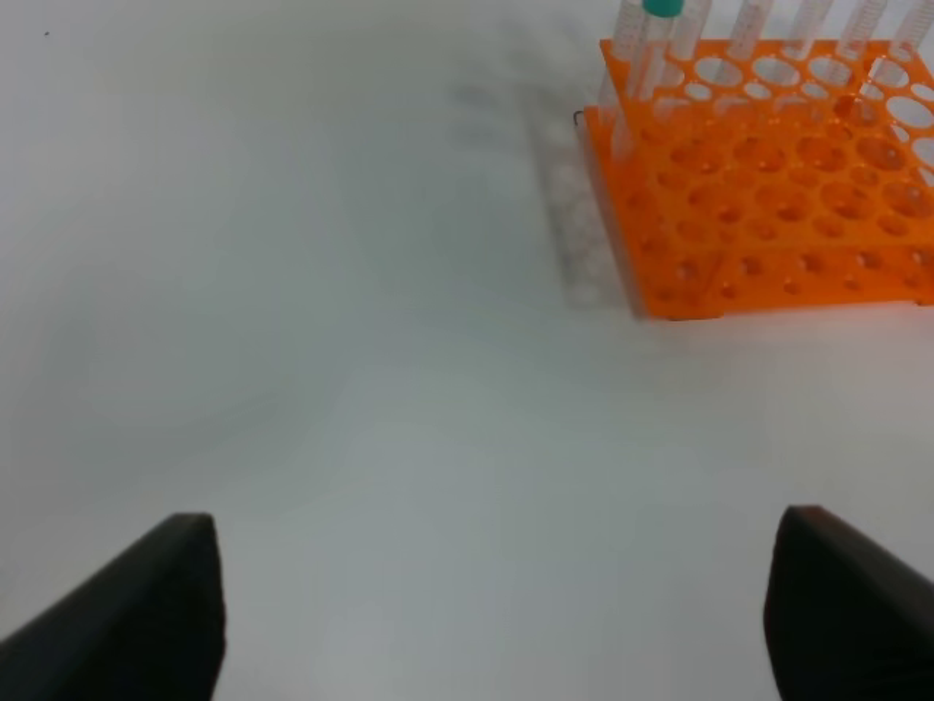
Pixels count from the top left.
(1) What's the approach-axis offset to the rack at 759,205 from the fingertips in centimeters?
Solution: Around 34.9 cm.
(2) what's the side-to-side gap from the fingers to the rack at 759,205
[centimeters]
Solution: 14.4 cm right.
